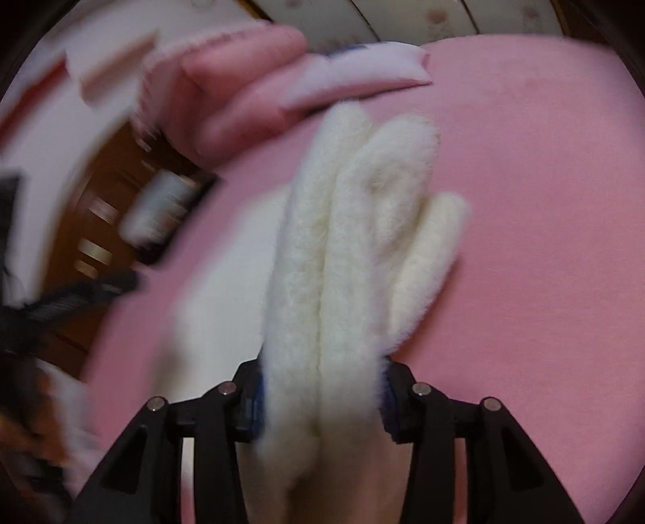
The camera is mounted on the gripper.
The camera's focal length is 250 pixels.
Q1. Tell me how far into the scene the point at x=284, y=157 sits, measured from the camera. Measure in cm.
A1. approx. 47.8 cm

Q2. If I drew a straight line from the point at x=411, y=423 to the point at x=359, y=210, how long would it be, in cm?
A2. approx. 8.1 cm

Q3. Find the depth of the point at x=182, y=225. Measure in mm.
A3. approx. 638 mm

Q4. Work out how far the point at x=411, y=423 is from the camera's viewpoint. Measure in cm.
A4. approx. 6.6 cm

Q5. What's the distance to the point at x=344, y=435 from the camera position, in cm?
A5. approx. 7.8 cm

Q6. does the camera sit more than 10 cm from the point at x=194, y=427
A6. no

